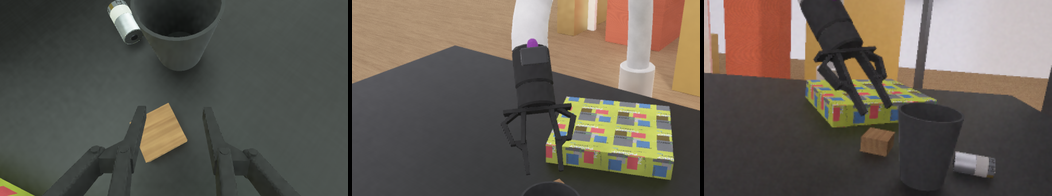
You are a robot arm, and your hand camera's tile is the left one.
the block @ x=161, y=133 L/R of the fingertips:
Left.
the cup @ x=178, y=13 depth (from camera):
9 inches.
EE vertical move in image to aim at the block @ x=161, y=133:
Down.
